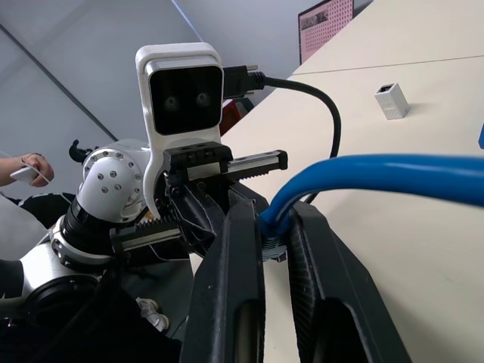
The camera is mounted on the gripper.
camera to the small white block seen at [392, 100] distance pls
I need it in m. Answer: approximately 0.299 m
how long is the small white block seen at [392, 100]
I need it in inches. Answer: approximately 1.5 in
